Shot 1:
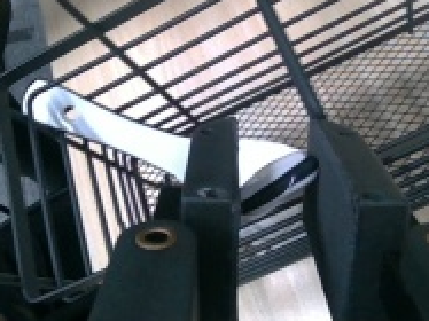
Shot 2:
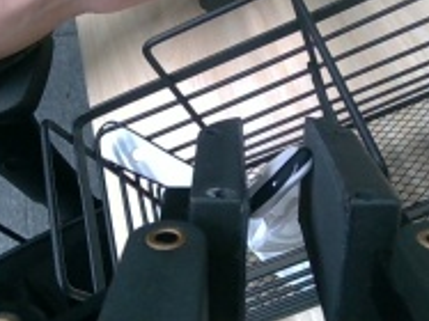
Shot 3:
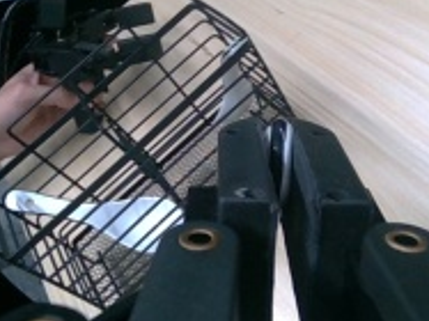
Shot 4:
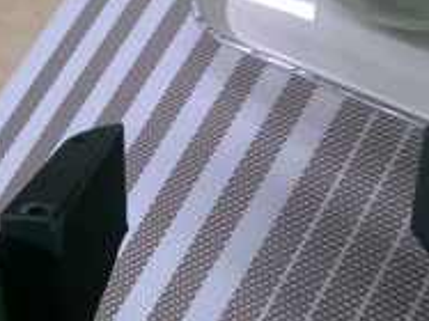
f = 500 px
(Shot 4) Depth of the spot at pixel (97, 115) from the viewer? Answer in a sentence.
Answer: The photo places the spot at pixel (97, 115) at a depth of 0.216 meters.
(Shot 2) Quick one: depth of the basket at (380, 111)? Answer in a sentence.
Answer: Measured from the camera, the basket at (380, 111) is 0.288 meters away.
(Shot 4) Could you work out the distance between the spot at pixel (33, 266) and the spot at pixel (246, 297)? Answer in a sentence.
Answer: The 3D distance between the spot at pixel (33, 266) and the spot at pixel (246, 297) comes to 0.110 meters.
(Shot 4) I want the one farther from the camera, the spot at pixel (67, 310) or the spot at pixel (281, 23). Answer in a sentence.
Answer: Of the pair the spot at pixel (67, 310) and the spot at pixel (281, 23), the one farther out is the spot at pixel (281, 23).
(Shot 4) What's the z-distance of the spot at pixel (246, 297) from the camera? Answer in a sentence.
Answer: The spot at pixel (246, 297) sits 0.170 meters from the camera.
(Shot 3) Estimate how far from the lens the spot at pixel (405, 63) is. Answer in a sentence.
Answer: The camera is separated from the spot at pixel (405, 63) by 0.402 meters.
